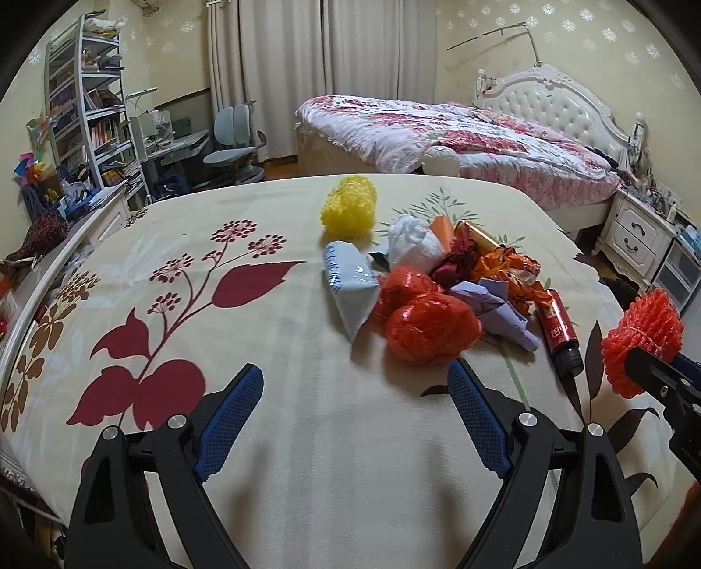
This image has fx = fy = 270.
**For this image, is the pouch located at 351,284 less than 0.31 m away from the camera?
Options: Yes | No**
Yes

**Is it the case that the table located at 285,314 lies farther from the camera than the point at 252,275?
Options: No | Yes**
No

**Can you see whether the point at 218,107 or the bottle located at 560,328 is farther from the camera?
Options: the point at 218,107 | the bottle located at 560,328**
the point at 218,107

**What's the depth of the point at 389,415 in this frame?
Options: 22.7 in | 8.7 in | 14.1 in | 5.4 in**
5.4 in

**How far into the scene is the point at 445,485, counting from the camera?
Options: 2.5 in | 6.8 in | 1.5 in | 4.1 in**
4.1 in

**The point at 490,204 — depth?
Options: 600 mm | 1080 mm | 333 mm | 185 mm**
333 mm

